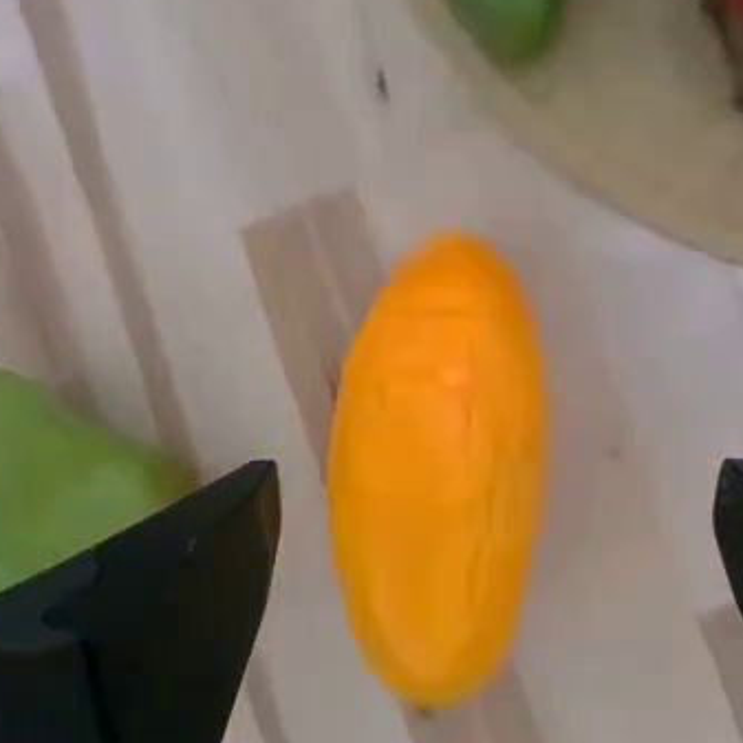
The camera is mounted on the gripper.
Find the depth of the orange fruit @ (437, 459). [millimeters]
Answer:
161 millimeters
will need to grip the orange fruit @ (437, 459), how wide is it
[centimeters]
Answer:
5.2 centimeters
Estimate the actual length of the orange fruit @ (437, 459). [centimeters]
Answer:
11.5 centimeters
